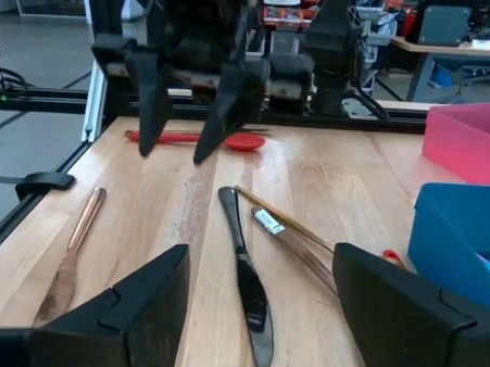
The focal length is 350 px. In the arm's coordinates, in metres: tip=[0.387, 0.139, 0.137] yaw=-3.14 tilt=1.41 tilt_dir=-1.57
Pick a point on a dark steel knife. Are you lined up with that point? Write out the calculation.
Dark steel knife: pixel (247, 277)
Spot straight below the gripper: below the picture
Error right in the picture: about 0.007 m
Error up in the picture: about 0.136 m
Picture right, in the arm's axes = (cos(yaw), sin(yaw)) = (cos(-3.14), sin(-3.14)) = (-1.000, -0.002)
Picture up, in the arm's axes = (-sin(yaw), cos(yaw)) = (0.002, -1.000)
Move = error right * picture right + error up * picture up = 0.007 * (-1.000, -0.002) + 0.136 * (0.002, -1.000) = (-0.007, -0.136) m
New position = tip + move = (0.387, 0.139) + (-0.007, -0.136) = (0.380, 0.003) m
Length of the move = sqrt((-0.007)^2 + (-0.136)^2) = 0.136 m
Lined up (within 0.02 m)? 0.136 >= 0.02, so no
